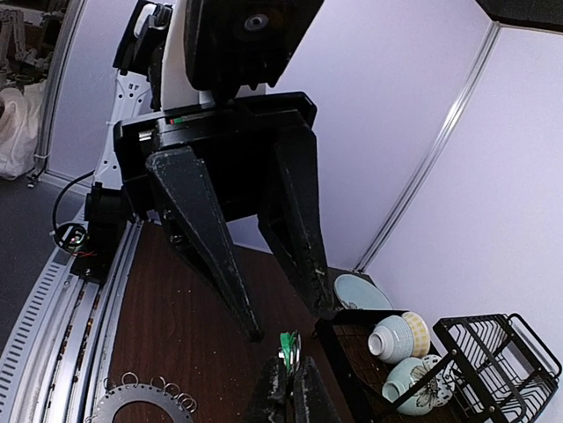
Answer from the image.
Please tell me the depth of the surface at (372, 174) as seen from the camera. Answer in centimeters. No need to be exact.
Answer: 83 cm.
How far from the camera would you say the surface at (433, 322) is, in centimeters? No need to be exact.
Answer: 67 cm.
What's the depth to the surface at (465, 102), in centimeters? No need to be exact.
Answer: 75 cm.
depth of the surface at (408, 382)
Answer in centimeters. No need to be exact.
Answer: 43 cm.
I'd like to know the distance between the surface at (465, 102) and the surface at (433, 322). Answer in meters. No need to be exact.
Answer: 0.64 m.
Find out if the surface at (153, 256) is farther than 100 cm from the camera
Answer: No.
